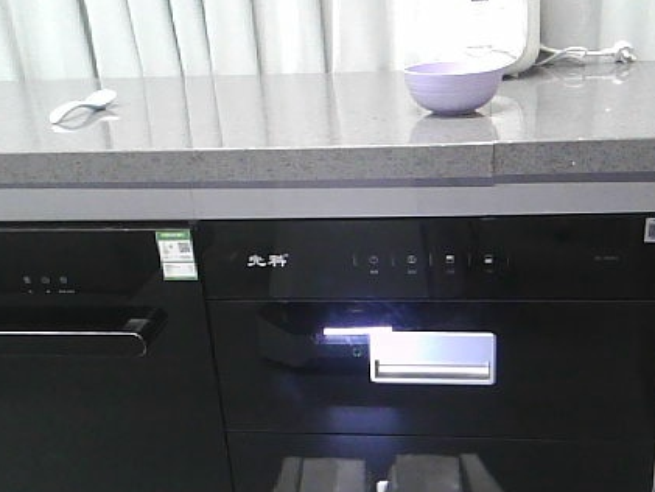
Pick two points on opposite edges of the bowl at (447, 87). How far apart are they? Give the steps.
Physical span: about 11.5 cm
Edge pixels: (408, 87), (497, 87)
Span in pixels = 497 - 408 = 89 px
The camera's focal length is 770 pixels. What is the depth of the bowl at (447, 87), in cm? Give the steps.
Distance from the camera = focal length * physical span / span in pixels = 770 * 11.5 / 89 = 99.5 cm
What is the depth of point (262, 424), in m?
1.081
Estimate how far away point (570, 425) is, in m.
1.026
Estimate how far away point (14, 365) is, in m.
1.072
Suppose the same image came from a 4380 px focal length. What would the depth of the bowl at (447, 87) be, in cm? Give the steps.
Distance from the camera = focal length * physical span / span in pixels = 4380 * 11.5 / 89 = 566.0 cm
